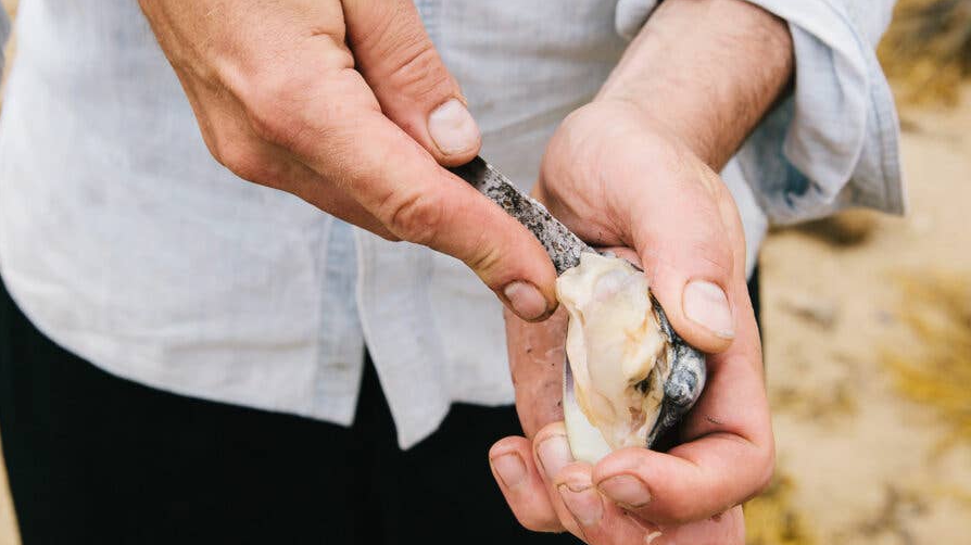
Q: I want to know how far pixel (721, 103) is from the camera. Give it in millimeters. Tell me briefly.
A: I'd estimate 472 millimetres.
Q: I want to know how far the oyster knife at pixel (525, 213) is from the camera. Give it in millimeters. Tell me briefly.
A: I'd estimate 444 millimetres.
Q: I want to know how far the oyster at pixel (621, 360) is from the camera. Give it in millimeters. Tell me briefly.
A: I'd estimate 431 millimetres.
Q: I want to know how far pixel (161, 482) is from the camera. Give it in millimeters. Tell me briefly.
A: I'd estimate 547 millimetres.
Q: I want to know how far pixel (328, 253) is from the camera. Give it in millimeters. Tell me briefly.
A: I'd estimate 513 millimetres.
